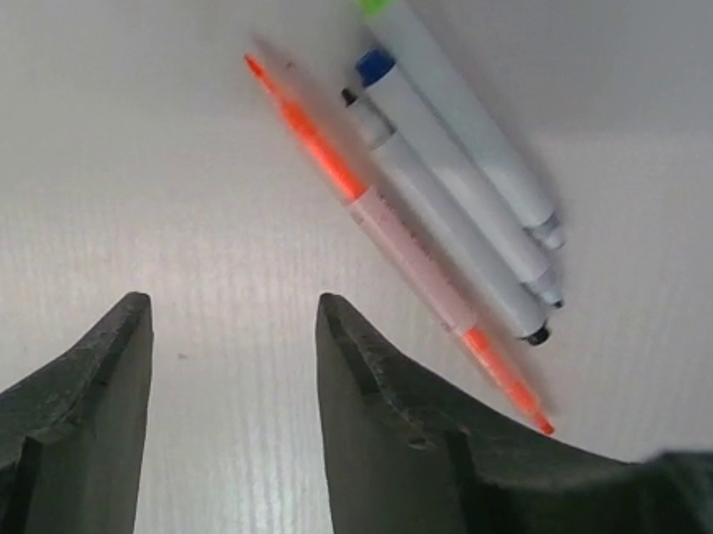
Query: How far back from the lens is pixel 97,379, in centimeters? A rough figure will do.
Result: 9 cm.
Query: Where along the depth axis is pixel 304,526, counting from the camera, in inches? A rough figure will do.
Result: 10 in.
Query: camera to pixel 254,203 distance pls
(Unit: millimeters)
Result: 191 mm.
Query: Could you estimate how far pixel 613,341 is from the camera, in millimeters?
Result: 208 mm.
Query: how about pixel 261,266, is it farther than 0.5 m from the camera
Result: No.
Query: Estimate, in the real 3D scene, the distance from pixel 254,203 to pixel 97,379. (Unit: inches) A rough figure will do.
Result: 4 in.
